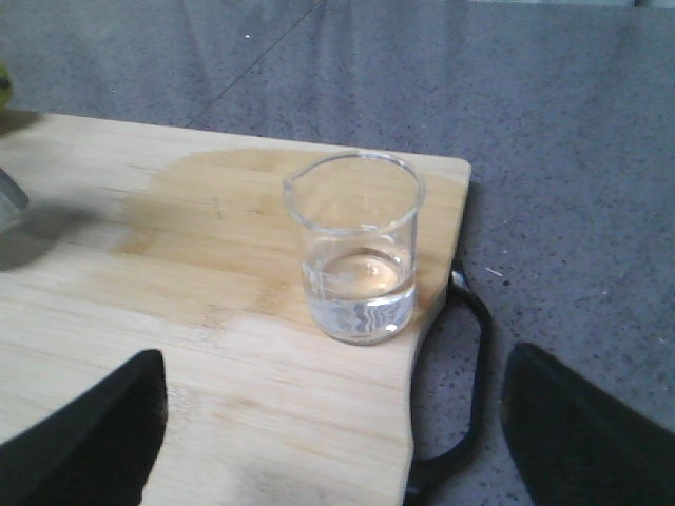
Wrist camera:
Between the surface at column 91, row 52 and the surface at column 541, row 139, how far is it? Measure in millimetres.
424
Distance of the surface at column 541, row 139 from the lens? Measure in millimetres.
341
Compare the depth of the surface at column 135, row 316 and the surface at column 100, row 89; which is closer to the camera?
surface at column 135, row 316
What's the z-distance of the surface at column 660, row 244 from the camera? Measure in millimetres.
261
